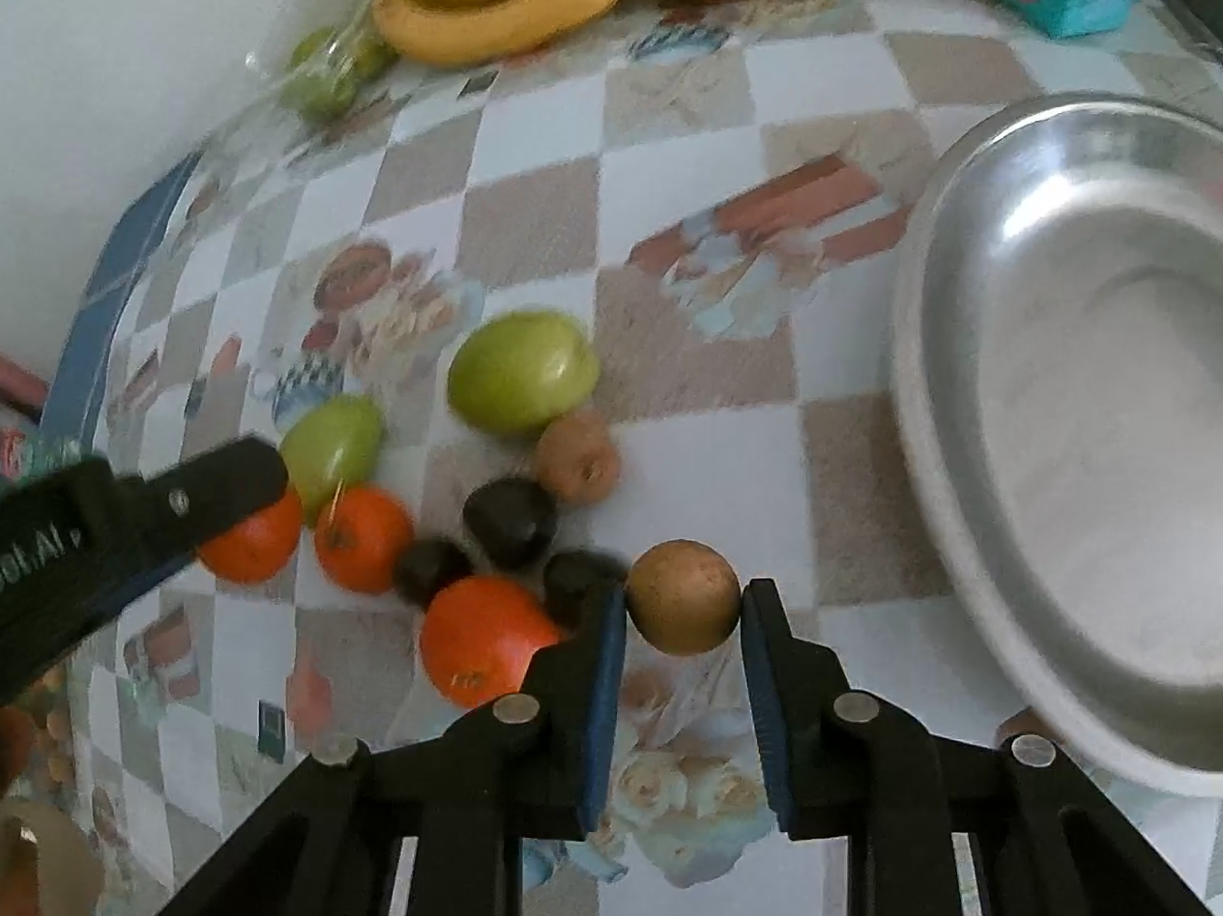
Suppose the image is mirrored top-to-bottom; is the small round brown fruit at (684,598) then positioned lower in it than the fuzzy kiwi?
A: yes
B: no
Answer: B
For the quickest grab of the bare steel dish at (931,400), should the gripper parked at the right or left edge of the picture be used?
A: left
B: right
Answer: B
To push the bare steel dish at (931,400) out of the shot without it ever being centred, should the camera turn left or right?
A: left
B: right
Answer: A
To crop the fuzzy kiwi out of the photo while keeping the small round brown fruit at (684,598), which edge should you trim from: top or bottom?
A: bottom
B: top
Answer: B
